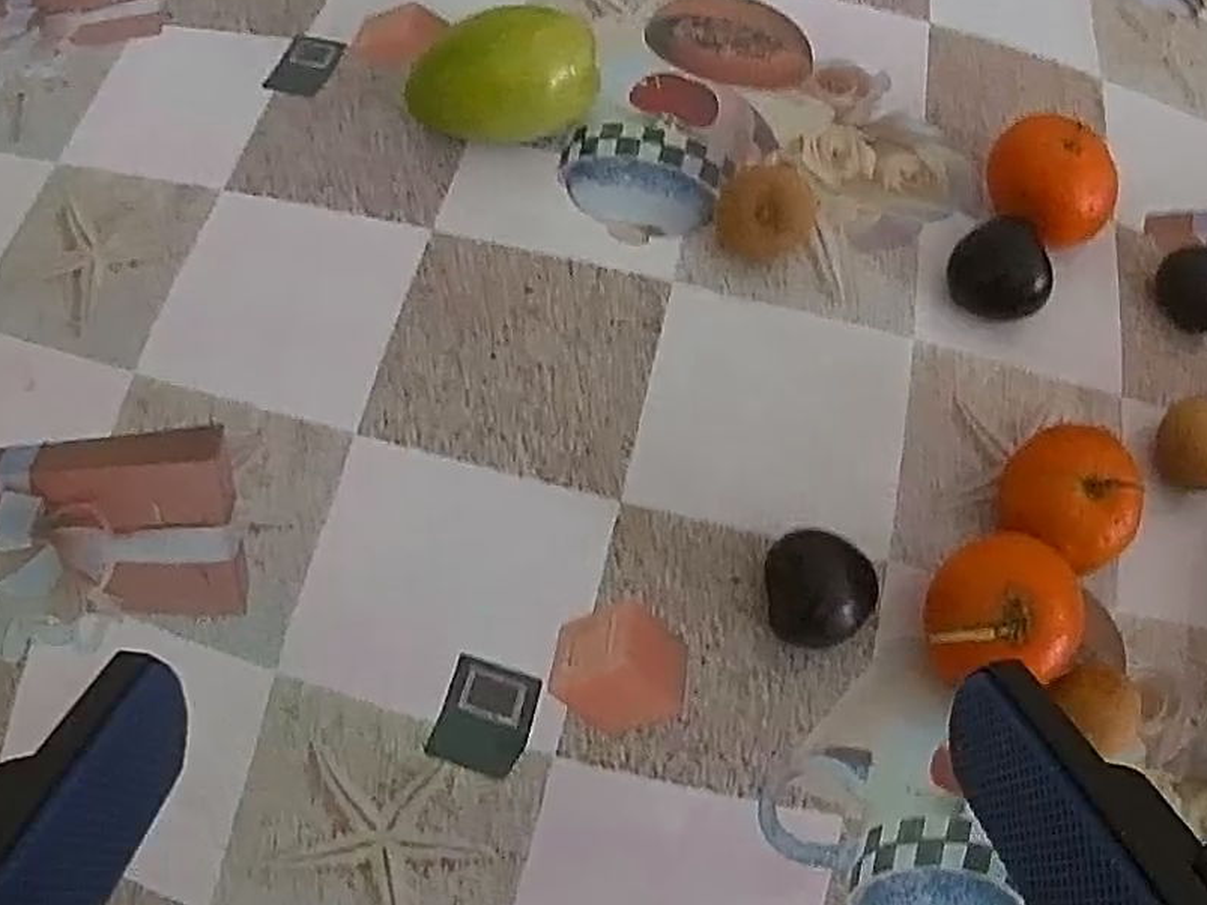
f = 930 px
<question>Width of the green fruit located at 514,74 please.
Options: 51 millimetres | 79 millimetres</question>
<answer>51 millimetres</answer>
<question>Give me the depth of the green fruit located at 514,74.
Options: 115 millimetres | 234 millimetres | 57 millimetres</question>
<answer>234 millimetres</answer>
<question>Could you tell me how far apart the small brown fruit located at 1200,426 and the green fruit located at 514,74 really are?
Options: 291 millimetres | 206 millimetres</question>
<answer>206 millimetres</answer>
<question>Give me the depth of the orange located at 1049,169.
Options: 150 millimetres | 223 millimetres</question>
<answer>223 millimetres</answer>
